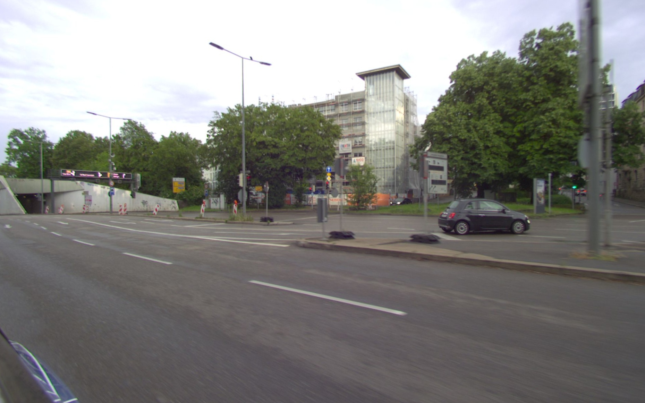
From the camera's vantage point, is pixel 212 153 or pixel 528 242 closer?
pixel 528 242

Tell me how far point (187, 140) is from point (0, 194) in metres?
37.4

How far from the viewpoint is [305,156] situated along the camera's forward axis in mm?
45345

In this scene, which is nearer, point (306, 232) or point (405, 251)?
point (405, 251)

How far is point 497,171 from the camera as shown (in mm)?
34563

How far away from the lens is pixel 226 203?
52225 mm

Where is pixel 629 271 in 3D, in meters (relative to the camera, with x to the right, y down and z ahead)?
(5.21, 1.15, 5.99)

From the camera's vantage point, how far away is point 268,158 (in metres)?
45.0

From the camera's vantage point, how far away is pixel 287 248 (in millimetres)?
10302

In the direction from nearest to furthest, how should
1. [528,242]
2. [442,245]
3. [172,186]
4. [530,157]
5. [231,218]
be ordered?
[442,245] < [528,242] < [231,218] < [530,157] < [172,186]

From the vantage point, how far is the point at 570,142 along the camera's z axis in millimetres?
30426

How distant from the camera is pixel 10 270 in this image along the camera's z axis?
7862mm

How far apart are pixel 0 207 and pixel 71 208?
1350 cm

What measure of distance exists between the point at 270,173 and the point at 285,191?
349 centimetres

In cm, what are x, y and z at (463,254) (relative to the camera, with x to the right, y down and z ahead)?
(313, 115, 777)

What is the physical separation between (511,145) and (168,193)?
50.9 meters

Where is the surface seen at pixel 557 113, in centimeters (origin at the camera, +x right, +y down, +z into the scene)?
(2069, -758, 3093)

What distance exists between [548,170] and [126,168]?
72771 millimetres

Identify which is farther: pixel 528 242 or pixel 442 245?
pixel 528 242

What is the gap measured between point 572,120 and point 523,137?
17.5 feet

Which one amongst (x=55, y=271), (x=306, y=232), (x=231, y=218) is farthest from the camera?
(x=231, y=218)

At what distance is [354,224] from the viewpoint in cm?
2186

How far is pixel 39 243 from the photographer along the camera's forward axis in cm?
1345
